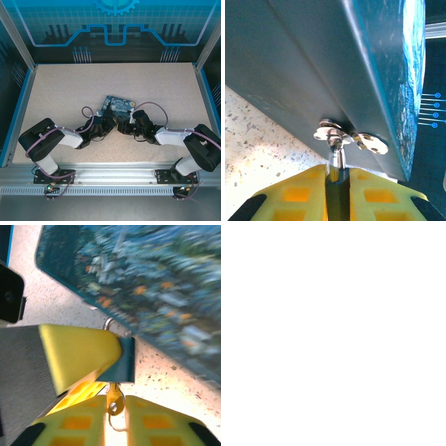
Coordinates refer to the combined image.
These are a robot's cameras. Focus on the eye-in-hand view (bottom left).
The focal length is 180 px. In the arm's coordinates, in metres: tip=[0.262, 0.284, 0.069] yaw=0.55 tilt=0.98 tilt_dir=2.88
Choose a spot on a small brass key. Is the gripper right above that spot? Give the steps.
Small brass key: at (113, 395)
Going straight down, the gripper lands at: (118, 403)
Error right in the image ≈ -0.002 m
Error up in the image ≈ 0.005 m
Image right, in the arm's axes = (cos(yaw), sin(yaw)) = (cos(0.55), sin(0.55)) = (0.853, 0.523)
Image up, in the arm's axes = (-sin(yaw), cos(yaw)) = (-0.523, 0.853)
Move = error right × image right + error up × image up = -0.002 × (0.853, 0.523) + 0.005 × (-0.523, 0.853) = (-0.004, 0.003) m
Goal = tip + move = (0.262, 0.284) + (-0.004, 0.003) = (0.258, 0.287) m
Distance to move = √((-0.004)² + 0.003²) = 0.005 m
Lined up (within 0.02 m)? 0.005 < 0.02, so yes
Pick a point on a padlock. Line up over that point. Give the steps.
Padlock: at (124, 363)
Going straight down, the gripper lands at: (118, 403)
Error right in the image ≈ 0.004 m
Error up in the image ≈ 0.021 m
Image right, in the arm's axes = (cos(yaw), sin(yaw)) = (cos(0.55), sin(0.55)) = (0.853, 0.523)
Image up, in the arm's axes = (-sin(yaw), cos(yaw)) = (-0.523, 0.853)
Move = error right × image right + error up × image up = 0.004 × (0.853, 0.523) + 0.021 × (-0.523, 0.853) = (-0.008, 0.020) m
Goal = tip + move = (0.262, 0.284) + (-0.008, 0.020) = (0.254, 0.304) m
Distance to move = √((-0.008)² + 0.020²) = 0.022 m
Lined up before the move (within 0.02 m)? 0.022 ≥ 0.02, so no
